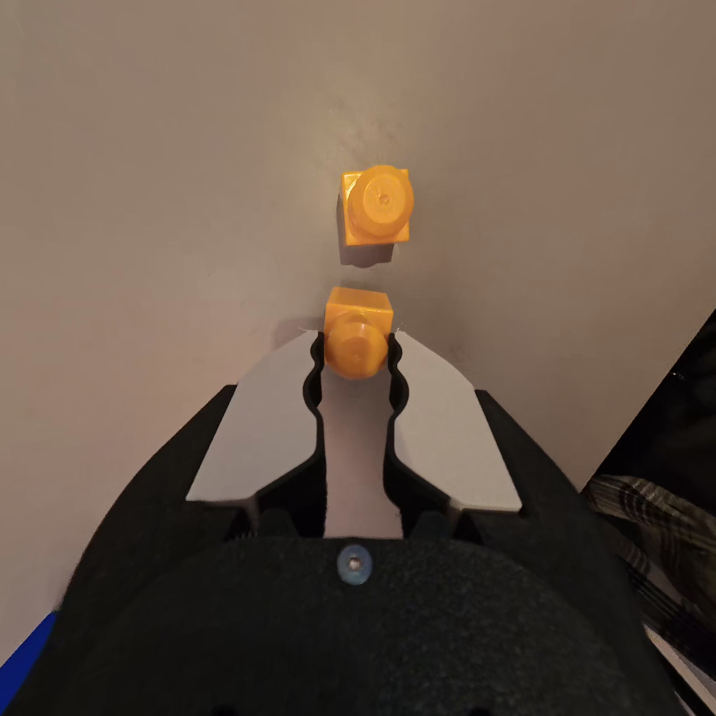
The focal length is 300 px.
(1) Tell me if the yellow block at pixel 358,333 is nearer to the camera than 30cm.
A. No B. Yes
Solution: B
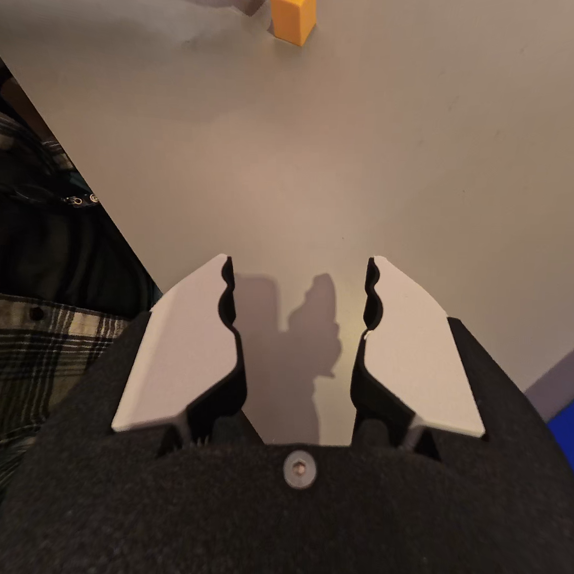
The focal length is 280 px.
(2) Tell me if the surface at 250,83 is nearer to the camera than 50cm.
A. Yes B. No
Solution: A
